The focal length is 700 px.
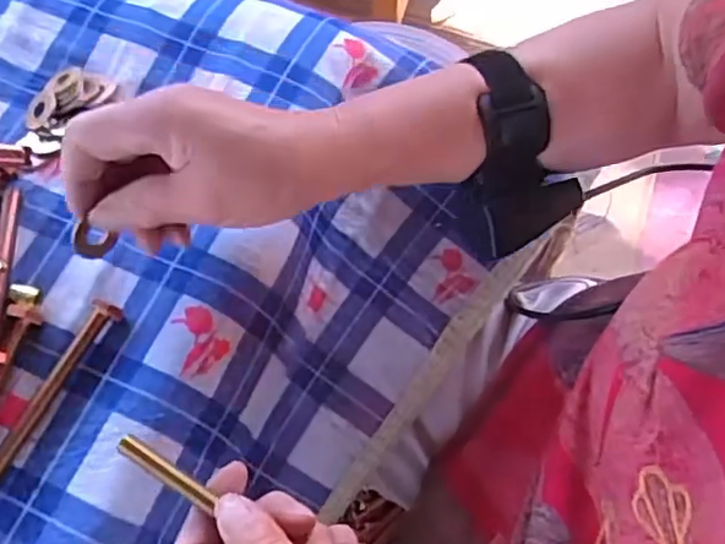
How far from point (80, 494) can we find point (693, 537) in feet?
0.828

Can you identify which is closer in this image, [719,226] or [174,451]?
[719,226]

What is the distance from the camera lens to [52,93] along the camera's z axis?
1.342 ft

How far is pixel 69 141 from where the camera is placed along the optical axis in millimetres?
304

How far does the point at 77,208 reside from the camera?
0.317 m

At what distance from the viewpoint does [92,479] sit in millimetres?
327

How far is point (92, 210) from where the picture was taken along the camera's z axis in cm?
31.9

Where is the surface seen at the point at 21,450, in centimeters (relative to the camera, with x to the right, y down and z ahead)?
(-15.7, 8.2, 33.6)

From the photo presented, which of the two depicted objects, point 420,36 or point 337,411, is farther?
point 420,36

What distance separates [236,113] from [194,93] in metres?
0.022

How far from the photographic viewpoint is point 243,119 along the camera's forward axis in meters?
0.309

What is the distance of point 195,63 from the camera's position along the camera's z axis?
42.0 centimetres

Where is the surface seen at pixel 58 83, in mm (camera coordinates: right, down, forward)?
(-176, -109, 414)

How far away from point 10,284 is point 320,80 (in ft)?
0.659

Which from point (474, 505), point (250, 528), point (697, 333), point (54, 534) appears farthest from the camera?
point (474, 505)

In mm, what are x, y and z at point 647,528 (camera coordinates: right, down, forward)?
(95, 85, 233)

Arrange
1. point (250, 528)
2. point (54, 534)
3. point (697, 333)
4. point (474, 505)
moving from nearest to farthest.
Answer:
1. point (697, 333)
2. point (250, 528)
3. point (54, 534)
4. point (474, 505)

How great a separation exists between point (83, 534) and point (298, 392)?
0.140 m

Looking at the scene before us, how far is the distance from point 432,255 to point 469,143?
0.379ft

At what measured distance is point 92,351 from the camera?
35.5 centimetres

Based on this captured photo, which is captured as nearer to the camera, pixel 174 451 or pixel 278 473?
pixel 174 451

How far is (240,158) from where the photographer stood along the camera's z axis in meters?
0.304

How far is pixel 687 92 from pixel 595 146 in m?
0.052
